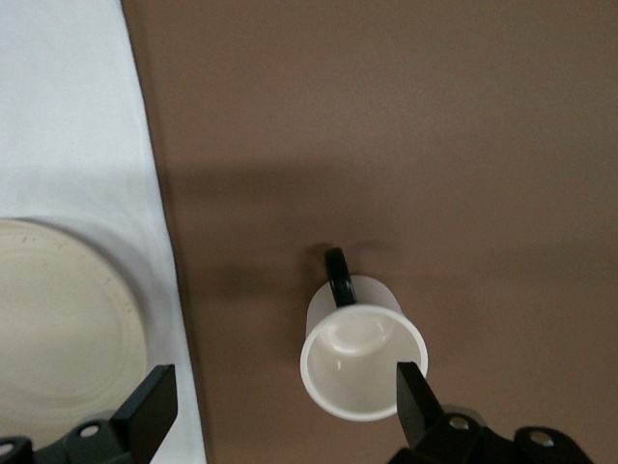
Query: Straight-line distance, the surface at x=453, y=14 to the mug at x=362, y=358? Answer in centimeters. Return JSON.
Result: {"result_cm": 30.9}
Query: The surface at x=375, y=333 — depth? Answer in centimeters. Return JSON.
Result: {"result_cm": 35.5}
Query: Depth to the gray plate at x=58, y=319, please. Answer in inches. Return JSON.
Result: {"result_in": 13.9}
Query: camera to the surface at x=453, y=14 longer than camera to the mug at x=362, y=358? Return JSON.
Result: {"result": false}
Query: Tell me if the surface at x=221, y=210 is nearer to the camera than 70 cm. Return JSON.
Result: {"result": true}
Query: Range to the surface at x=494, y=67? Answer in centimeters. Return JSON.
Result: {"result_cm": 30.8}
